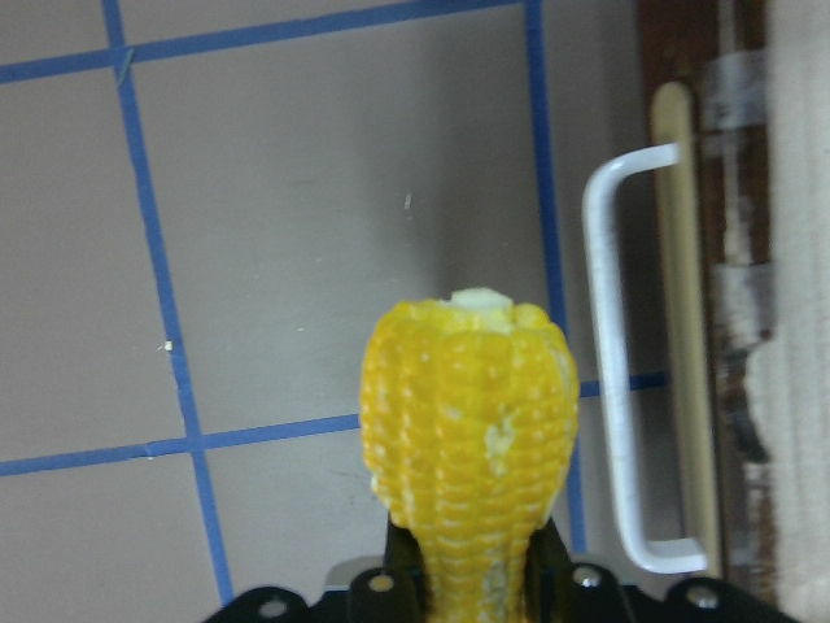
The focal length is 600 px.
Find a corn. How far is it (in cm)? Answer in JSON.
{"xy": [471, 386], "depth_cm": 11.6}
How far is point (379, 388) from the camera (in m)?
0.13
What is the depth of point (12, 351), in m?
0.39
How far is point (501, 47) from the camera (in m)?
0.36
